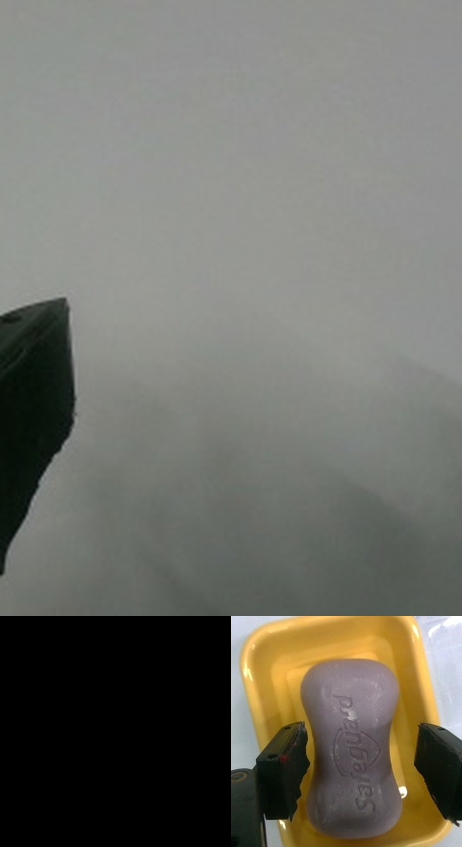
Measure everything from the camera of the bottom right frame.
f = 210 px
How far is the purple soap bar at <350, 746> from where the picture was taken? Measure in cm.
~8 centimetres
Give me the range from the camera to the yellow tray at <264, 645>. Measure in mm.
~104 millimetres
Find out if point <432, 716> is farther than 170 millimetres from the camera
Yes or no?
no
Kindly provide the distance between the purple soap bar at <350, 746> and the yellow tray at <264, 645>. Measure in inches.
~3 inches
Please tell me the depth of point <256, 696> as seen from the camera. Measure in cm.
~10 centimetres
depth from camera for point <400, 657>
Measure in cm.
~12 centimetres
